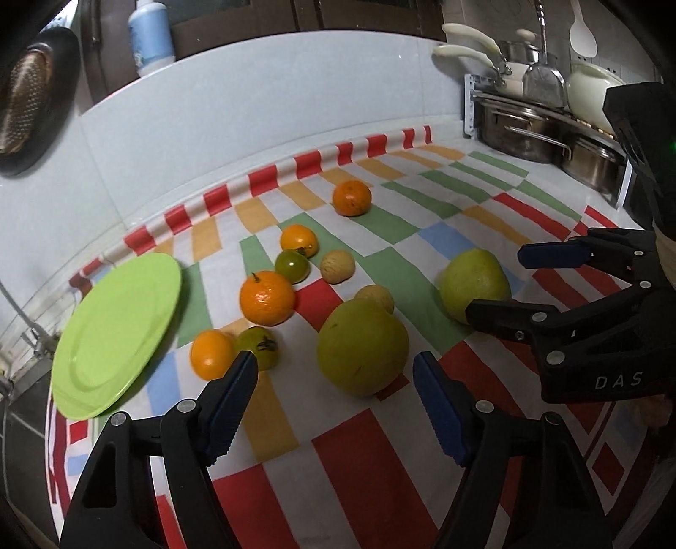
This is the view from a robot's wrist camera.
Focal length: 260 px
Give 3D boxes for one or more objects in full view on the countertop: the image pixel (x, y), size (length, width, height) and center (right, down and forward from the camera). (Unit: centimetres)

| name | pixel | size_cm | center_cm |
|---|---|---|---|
| large green fruit | [362, 348] | [3.9, 3.8, 4.8] | [1.3, 4.4, 12.8] |

